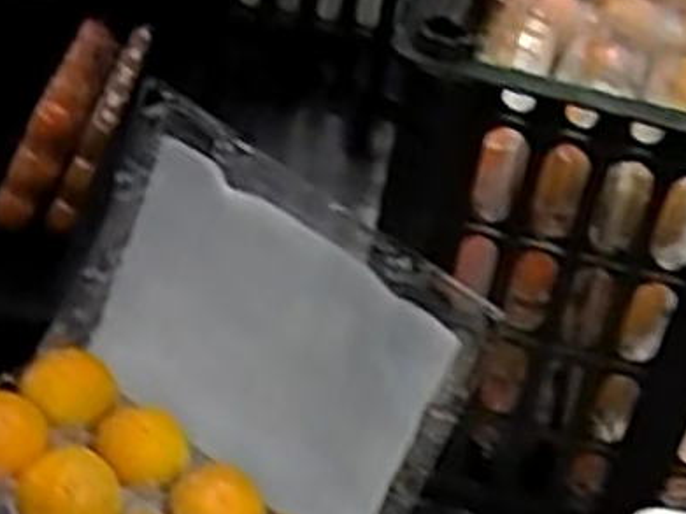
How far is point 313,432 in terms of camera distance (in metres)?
0.633

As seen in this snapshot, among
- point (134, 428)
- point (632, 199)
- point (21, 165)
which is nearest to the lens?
point (632, 199)

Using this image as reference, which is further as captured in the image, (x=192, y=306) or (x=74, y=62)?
(x=74, y=62)

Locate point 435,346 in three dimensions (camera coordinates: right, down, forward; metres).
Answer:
(0.044, 0.042, 0.586)

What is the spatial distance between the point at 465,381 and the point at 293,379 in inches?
3.71

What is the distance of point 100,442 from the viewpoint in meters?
0.662

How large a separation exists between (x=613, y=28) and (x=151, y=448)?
35.6 centimetres

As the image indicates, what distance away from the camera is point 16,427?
24.86 inches

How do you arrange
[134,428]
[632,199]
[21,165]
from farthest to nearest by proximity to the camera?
[21,165], [134,428], [632,199]

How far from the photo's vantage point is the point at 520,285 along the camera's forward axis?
65.8cm

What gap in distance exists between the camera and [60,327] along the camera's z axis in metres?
0.764

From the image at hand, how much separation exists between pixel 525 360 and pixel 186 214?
199 mm

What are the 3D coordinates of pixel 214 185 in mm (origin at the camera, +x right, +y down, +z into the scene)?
(-65, -36, 639)

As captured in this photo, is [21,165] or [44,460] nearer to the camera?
[44,460]

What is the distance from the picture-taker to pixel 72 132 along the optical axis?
1.163 meters

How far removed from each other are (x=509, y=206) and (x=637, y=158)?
0.280 ft

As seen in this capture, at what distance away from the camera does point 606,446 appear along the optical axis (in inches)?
26.49

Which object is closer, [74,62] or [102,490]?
[102,490]

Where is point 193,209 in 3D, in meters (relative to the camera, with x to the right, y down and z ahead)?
(-0.077, -0.024, 0.650)

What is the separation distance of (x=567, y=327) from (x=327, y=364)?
0.137 meters

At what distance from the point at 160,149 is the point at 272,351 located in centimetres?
11.9

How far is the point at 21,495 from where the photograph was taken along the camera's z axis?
60.8 centimetres

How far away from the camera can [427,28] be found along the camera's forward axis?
1.806 feet
